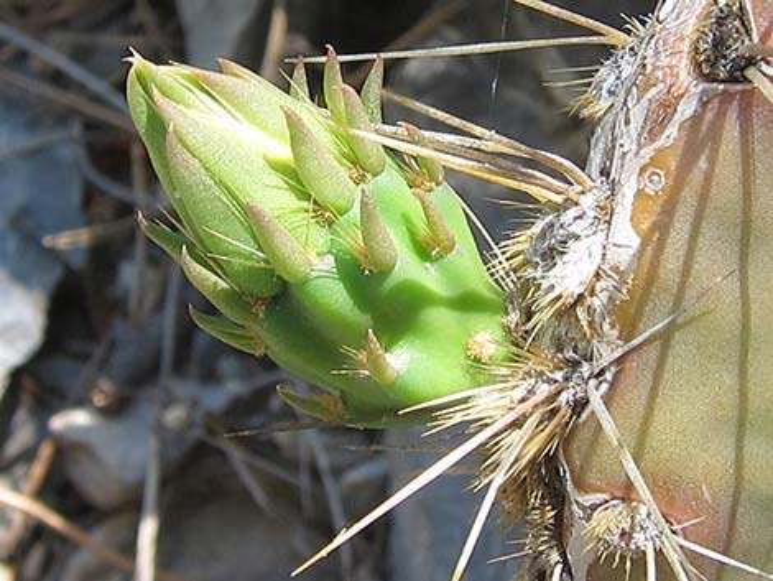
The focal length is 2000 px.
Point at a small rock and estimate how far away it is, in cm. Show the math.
Location: (127, 438)
Edges: (64, 469), (252, 385)
Size in the image = sqrt((252 - 64)**2 + (469 - 385)**2) = 206 px
Physical size ~ 3.5 cm
Distance from the camera = focal length * physical size / size in the image = 2000 * 3.5 / 206 = 34.0 cm
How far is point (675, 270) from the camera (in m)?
0.165
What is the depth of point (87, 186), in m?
0.378
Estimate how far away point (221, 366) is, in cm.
34.7
